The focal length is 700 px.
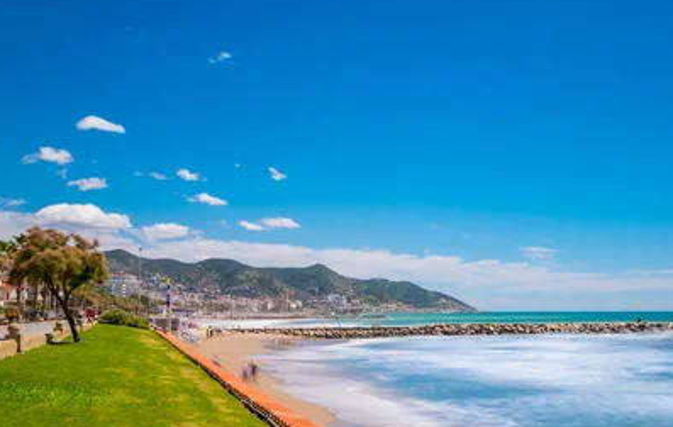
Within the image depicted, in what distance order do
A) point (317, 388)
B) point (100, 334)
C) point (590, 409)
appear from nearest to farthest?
point (590, 409) → point (317, 388) → point (100, 334)

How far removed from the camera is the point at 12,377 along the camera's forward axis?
24.6 m

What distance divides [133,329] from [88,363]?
1622 inches

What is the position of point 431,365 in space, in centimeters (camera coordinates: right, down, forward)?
(751, 1200, 5405)

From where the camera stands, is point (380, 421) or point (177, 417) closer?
point (177, 417)

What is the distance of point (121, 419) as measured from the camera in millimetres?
17637

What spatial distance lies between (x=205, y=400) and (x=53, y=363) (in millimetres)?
10066

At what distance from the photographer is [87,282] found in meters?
42.8

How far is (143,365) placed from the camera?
32.9 m

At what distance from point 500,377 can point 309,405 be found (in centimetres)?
1978

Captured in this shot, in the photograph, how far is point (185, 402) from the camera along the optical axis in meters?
21.9

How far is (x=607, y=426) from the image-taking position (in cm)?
2608

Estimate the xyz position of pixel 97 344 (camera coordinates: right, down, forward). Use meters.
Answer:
(-14.26, 7.92, 42.62)

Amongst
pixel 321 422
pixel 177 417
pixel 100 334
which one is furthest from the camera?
pixel 100 334

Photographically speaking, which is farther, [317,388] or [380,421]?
[317,388]

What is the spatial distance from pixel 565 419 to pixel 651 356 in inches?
1778

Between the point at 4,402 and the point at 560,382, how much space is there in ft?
107

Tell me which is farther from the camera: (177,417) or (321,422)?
(321,422)

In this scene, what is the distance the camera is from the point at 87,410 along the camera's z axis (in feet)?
60.8

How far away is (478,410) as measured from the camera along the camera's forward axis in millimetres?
29622

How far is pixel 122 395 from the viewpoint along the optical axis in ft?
71.7

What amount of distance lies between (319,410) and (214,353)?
34442mm

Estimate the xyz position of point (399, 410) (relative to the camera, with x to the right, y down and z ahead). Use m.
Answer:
(2.67, 8.38, 29.02)
